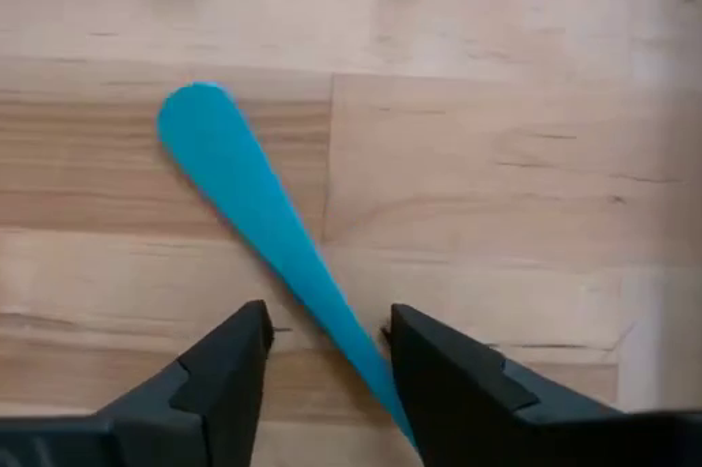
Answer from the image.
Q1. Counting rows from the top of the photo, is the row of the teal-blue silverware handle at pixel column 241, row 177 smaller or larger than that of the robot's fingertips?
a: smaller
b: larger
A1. a

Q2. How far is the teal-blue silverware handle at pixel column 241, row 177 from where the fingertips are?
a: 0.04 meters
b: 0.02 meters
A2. a

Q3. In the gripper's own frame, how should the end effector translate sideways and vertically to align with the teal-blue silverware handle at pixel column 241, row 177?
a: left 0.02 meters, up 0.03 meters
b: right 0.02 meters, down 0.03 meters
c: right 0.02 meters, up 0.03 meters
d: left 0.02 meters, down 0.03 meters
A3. a

